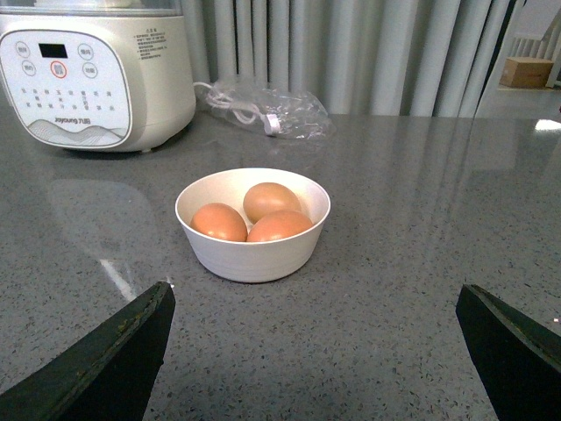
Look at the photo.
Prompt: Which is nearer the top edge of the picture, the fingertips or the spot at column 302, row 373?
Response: The fingertips.

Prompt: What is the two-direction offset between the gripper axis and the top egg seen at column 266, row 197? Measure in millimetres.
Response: 21 mm to the left and 61 mm down.

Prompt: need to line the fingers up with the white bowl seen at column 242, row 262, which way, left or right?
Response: Left.

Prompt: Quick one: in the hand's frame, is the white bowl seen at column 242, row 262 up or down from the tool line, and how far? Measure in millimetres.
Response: 74 mm down.

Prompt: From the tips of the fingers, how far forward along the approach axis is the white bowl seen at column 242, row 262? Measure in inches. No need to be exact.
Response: 4 in.

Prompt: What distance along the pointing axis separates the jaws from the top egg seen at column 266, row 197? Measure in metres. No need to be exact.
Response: 0.18 m.

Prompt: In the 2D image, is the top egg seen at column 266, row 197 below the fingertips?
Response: No.

